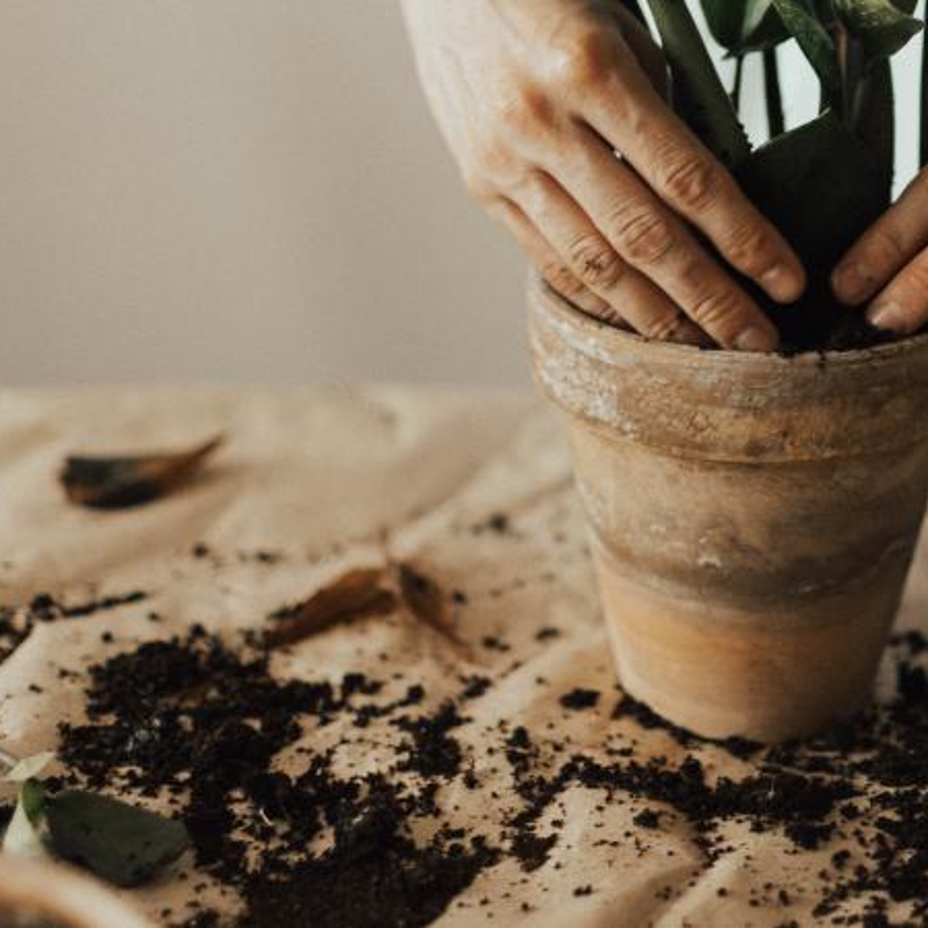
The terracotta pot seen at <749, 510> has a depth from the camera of 77.4 centimetres.
